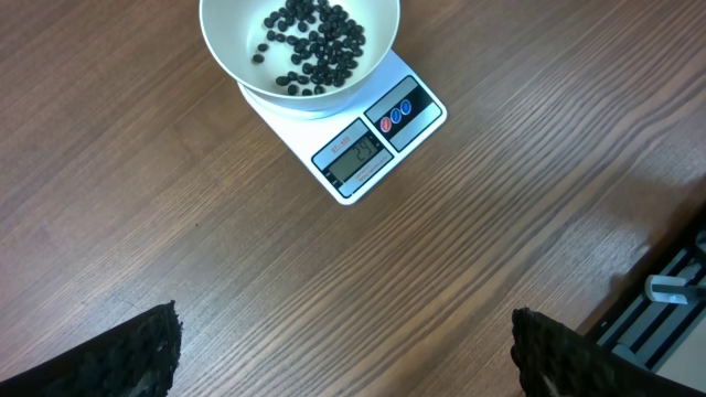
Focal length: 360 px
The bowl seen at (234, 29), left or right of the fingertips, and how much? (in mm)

left: 112

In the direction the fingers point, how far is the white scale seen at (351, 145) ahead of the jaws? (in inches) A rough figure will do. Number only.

11

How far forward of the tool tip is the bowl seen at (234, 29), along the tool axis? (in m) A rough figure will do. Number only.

0.30

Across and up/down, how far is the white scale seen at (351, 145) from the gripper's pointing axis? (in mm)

left: 3, down: 39

